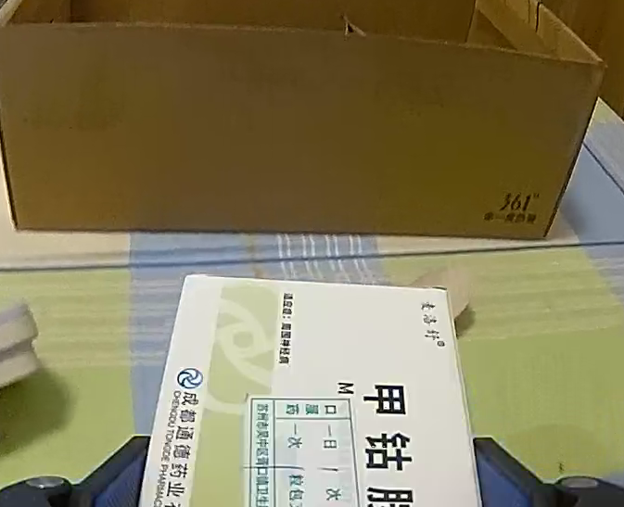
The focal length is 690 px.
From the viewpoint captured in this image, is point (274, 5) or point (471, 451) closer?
point (471, 451)

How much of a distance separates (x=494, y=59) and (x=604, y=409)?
19.2 cm

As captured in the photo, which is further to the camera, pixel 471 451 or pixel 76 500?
pixel 471 451

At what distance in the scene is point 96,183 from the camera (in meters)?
0.366

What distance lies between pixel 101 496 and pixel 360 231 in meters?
0.313

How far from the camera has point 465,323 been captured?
1.207ft

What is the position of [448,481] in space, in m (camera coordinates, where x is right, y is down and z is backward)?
(0.028, 0.046, -0.132)

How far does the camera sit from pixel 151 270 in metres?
0.370

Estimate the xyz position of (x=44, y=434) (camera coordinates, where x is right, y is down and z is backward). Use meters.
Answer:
(-0.118, 0.078, -0.279)

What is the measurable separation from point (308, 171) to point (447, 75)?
9.3 centimetres

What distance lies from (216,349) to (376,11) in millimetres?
442

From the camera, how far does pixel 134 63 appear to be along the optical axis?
0.322 meters

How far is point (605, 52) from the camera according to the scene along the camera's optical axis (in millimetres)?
890

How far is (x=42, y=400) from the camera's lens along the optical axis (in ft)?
0.957

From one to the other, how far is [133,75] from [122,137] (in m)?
0.037

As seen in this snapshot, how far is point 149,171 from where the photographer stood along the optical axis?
365 mm

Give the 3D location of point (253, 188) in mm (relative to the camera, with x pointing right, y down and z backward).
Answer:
(-32, -36, -381)

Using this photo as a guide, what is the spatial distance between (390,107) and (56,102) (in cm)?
17.4

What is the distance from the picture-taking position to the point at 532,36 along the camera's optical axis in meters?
0.434

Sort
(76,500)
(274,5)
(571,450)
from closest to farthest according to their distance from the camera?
(76,500), (571,450), (274,5)

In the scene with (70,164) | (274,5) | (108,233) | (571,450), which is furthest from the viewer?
(274,5)

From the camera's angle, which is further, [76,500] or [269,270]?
[269,270]

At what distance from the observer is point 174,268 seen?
373 mm
